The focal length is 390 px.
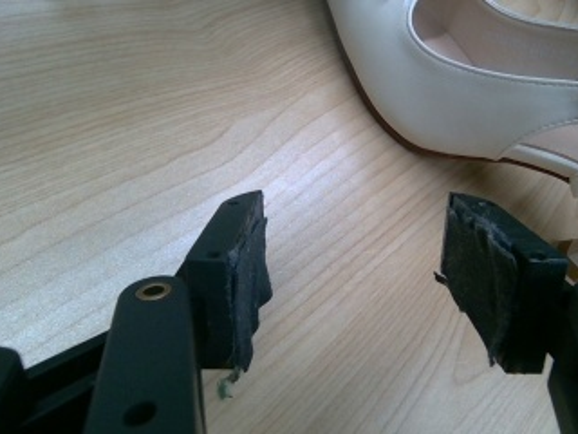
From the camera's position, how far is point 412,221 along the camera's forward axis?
0.543 feet

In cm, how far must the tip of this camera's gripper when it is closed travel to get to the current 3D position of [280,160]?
5.8

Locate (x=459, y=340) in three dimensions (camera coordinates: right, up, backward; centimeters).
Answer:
(6.7, -4.8, -14.8)

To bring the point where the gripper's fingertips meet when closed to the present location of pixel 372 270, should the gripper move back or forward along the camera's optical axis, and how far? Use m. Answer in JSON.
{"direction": "forward", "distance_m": 0.040}

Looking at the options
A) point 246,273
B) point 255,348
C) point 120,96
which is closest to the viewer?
point 246,273

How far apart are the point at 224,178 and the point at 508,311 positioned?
0.347 feet

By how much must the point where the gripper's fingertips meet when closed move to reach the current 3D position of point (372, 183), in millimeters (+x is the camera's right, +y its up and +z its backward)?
(19, 16, -57)

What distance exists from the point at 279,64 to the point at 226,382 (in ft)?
0.441

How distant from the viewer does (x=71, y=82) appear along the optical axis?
14.5 centimetres

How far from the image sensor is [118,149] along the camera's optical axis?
0.459 feet

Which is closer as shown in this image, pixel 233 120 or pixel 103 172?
pixel 103 172

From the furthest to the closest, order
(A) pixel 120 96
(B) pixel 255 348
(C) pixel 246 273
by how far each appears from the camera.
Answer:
1. (A) pixel 120 96
2. (B) pixel 255 348
3. (C) pixel 246 273

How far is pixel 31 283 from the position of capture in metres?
0.116

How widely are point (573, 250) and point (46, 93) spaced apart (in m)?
0.230

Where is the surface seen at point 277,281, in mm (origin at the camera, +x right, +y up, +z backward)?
(-4, -22, -137)

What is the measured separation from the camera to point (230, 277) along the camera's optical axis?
7.5 cm

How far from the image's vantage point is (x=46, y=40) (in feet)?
0.489

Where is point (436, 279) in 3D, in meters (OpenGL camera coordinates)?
(0.061, -0.026, -0.158)

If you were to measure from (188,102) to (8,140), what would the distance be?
0.060 metres

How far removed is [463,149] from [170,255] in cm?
12.2

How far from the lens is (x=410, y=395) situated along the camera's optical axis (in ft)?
0.440

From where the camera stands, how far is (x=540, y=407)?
0.147m

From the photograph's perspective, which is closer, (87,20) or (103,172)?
(103,172)

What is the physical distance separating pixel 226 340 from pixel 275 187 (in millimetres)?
83

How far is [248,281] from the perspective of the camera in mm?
86

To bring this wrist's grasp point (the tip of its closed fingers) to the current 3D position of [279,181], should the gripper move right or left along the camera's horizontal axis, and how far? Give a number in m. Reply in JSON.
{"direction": "left", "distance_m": 0.021}

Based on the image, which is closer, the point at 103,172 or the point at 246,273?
the point at 246,273
